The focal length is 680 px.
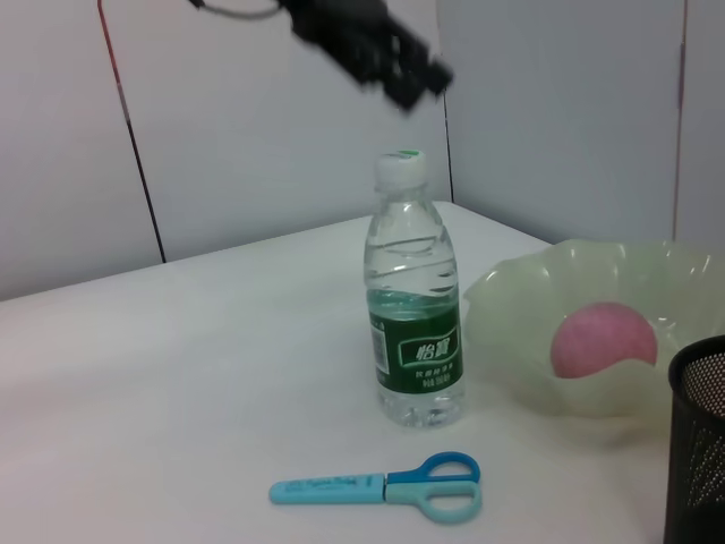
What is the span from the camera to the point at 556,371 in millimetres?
467

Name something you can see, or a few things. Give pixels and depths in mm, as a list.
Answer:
- bottle (416, 341): 430 mm

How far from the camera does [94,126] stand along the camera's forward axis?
2.535ft

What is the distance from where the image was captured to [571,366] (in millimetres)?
450

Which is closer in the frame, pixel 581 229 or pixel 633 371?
pixel 633 371

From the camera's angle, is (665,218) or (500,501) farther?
(665,218)

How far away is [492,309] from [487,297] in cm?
1.1

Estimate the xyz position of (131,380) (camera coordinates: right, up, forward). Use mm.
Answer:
(-196, -88, 567)

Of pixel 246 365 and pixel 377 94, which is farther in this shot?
pixel 377 94

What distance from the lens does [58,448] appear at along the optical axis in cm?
48.7

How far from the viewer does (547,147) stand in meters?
0.74

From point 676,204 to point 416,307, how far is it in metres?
0.30

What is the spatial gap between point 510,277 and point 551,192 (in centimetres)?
24.7

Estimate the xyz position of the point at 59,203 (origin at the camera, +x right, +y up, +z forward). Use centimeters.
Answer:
(-35.2, 7.9, 78.5)

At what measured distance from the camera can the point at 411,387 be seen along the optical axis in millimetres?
444

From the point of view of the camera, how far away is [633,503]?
374mm

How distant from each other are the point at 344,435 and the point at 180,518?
0.12 metres

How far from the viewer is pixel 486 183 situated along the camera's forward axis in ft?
2.93
